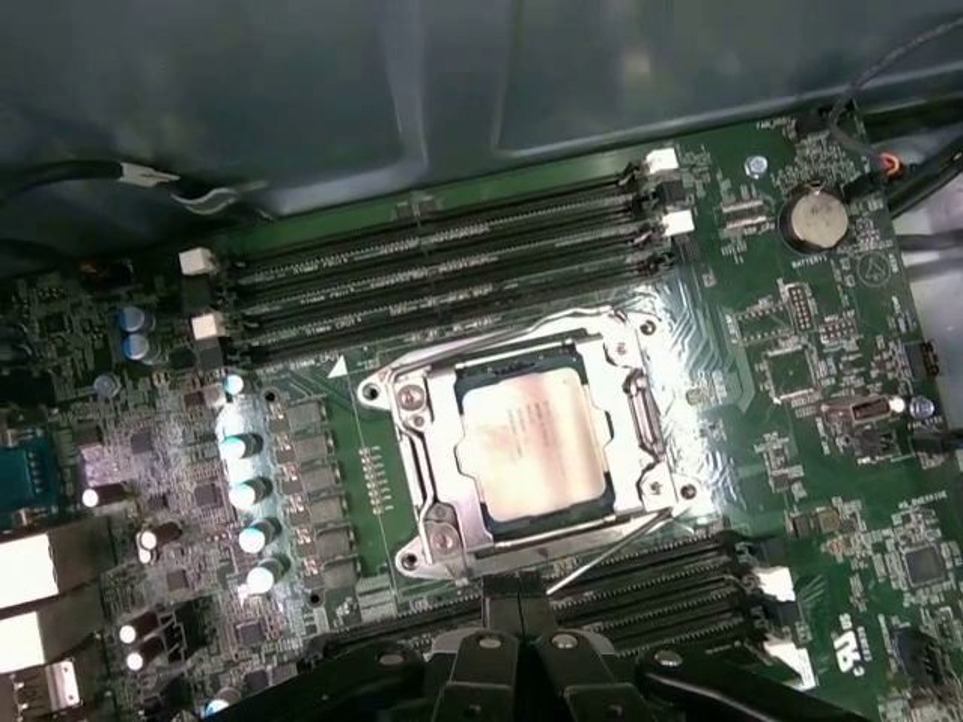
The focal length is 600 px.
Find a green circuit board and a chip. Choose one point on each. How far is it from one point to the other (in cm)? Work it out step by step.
Green circuit board: pixel (777, 334), depth ~ 20.3 cm
Chip: pixel (924, 563), depth ~ 20.0 cm
Offset in the image plane ~ 9.2 cm
Depth offset = 20.3 - 20.0 = 0.3 cm
Total distance = sqrt(offset in the image plane**2 + depth offset**2) = sqrt(9.2**2 + 0.3**2) = 9.2 cm
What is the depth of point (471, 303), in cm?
19.5
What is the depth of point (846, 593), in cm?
19.9
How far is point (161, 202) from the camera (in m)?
0.169
